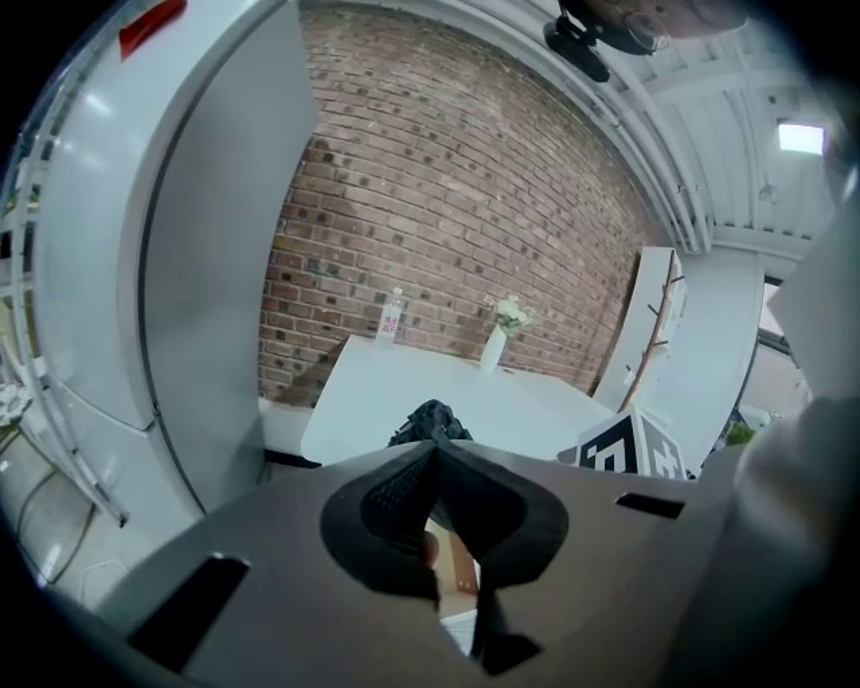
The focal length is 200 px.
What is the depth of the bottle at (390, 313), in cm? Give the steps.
Physical span ≈ 20.4 cm
Edge pixels: (383, 345), (397, 287)
Apparent span = sqrt((397 - 383)^2 + (345 - 287)^2) = 60 px
Depth = focal length * physical span / apparent span = 200 * 20.4 / 60 = 68.0 cm
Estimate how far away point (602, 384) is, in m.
1.267
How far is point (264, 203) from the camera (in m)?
0.396
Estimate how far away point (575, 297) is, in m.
1.031
